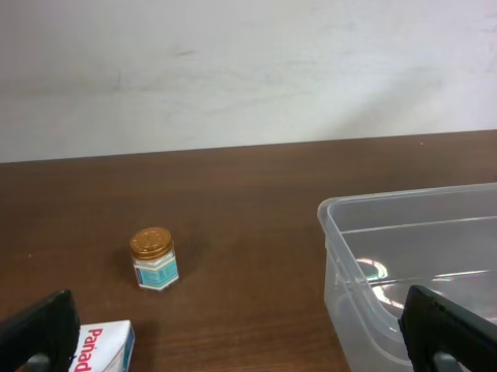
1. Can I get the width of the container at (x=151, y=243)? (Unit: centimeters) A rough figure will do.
4 centimeters wide.
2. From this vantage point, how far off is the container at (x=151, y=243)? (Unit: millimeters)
Looks like 308 millimeters.
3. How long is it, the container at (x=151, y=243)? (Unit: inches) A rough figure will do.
2 inches, roughly.
